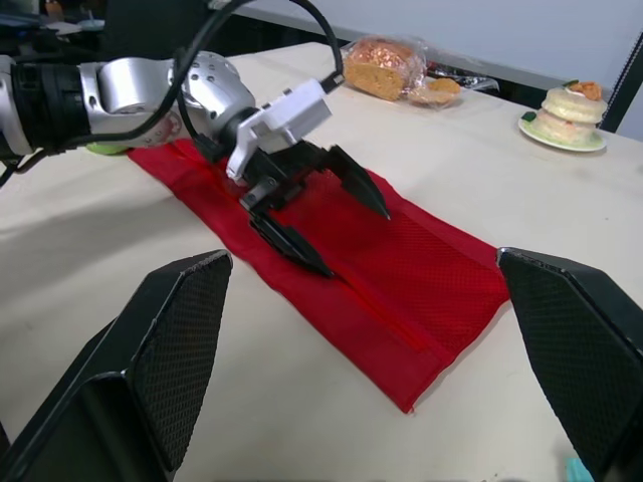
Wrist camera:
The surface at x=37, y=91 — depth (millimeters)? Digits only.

256

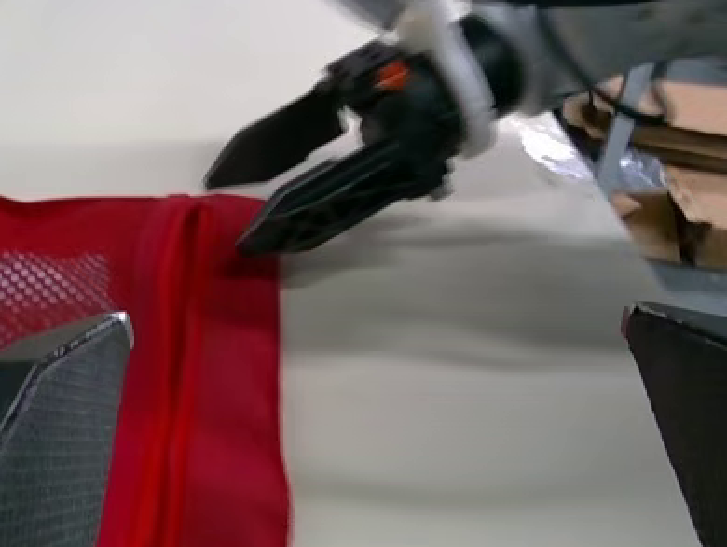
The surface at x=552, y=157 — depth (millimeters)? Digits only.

412

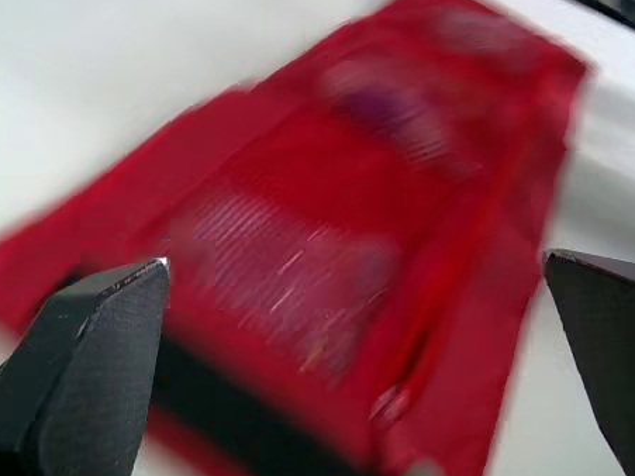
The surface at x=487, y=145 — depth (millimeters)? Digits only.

321

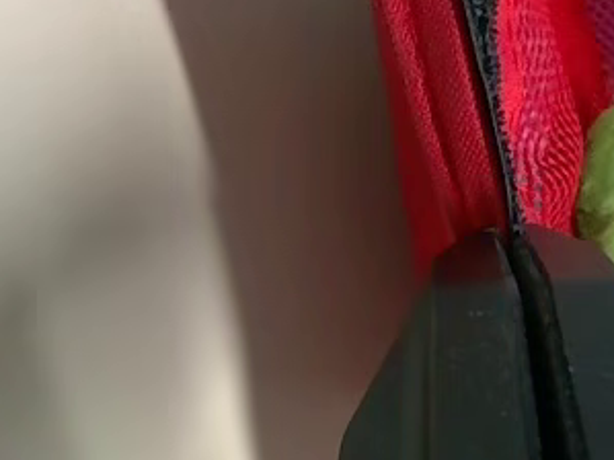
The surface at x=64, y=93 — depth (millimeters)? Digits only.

122

